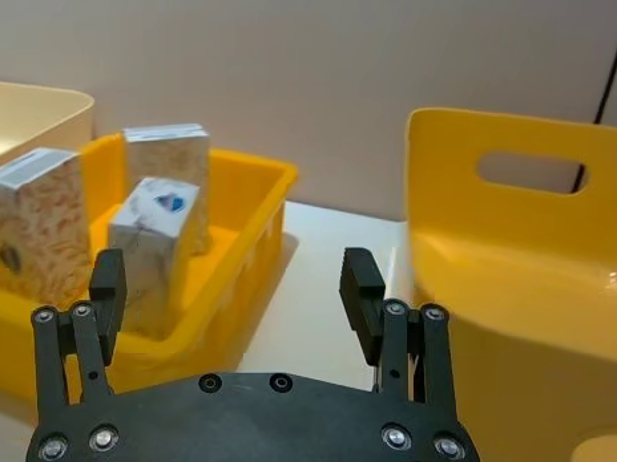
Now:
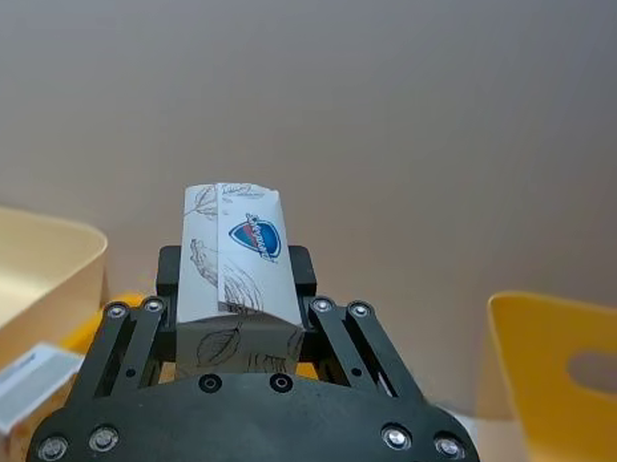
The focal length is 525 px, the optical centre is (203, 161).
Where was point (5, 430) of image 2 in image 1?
[16, 187]
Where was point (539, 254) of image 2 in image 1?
[457, 76]
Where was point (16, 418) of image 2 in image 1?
[24, 182]
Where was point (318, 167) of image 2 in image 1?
[272, 15]
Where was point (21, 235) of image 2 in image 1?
[18, 103]
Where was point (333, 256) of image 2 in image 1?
[287, 95]
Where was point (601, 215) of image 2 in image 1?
[507, 37]
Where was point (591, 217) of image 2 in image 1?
[498, 39]
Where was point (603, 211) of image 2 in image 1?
[508, 33]
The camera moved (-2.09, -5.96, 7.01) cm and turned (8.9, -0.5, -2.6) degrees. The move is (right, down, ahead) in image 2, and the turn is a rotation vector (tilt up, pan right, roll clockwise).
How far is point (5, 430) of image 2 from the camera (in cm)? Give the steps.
Same point in image 1: (16, 187)
Lens distortion: small
Corrected for the turn = (16, 187) rotated by (-8.9, 0.5, 2.6) degrees = (15, 261)
Shift in y = 261 - 430 = -169 px
Pixels from centre = 261 - 161 = 100 px
Depth = (focal length * move down - pixels from centre * move ahead) / shift = (525 * (-5.96) - 100 * 7.01) / (-169) = (-3129 - 701) / (-169) = -3830 / (-169) = 22.7 cm
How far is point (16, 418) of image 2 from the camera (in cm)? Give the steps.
Same point in image 1: (24, 182)
Lens distortion: small
Corrected for the turn = (24, 182) rotated by (-8.9, 0.5, 2.6) degrees = (23, 256)
Shift in y = 256 - 418 = -162 px
Pixels from centre = 256 - 161 = 95 px
Depth = (focal length * move down - pixels from centre * move ahead) / shift = (525 * (-5.96) - 95 * 7.01) / (-162) = (-3129 - 665.95) / (-162) = -3794.95 / (-162) = 23.4 cm
